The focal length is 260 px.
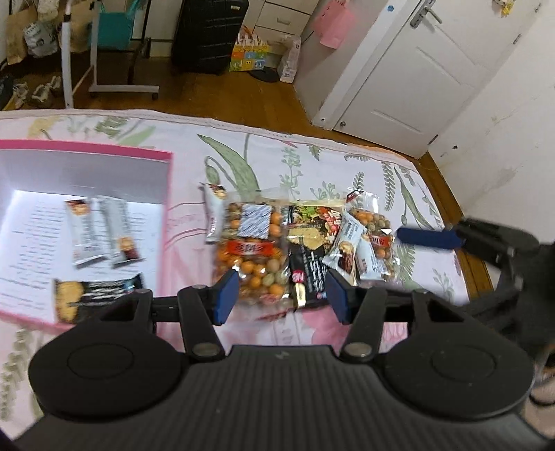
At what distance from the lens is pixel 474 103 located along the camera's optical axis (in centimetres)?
132.2

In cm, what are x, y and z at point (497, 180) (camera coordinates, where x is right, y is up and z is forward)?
(139.1, 21.0, 122.0)

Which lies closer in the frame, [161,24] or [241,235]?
[241,235]

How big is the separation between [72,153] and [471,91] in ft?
6.618

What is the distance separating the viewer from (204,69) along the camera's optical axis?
53.37 inches

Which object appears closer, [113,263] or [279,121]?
[113,263]

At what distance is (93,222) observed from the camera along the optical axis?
274mm

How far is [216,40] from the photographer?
119.8 centimetres

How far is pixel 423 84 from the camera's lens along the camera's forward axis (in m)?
1.242

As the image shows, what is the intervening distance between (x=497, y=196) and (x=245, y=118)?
161.5cm

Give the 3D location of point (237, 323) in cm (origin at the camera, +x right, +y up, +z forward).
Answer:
(-5.4, -13.9, 30.5)

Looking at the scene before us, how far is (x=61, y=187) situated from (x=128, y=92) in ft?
3.527

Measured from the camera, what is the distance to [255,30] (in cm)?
140.9

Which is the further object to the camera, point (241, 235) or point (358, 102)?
point (358, 102)

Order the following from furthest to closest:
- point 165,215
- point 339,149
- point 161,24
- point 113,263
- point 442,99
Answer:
1. point 442,99
2. point 161,24
3. point 339,149
4. point 165,215
5. point 113,263

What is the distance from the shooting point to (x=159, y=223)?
33.9 centimetres

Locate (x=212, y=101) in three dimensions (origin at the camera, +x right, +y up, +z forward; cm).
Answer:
(-36.4, 60.0, 126.2)

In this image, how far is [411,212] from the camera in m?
0.567

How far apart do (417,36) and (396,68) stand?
0.232m

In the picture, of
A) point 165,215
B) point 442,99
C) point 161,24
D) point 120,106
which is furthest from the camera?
point 442,99

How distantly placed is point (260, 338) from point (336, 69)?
1.369 metres

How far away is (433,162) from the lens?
5.611ft

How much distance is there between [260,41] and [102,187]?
1592mm
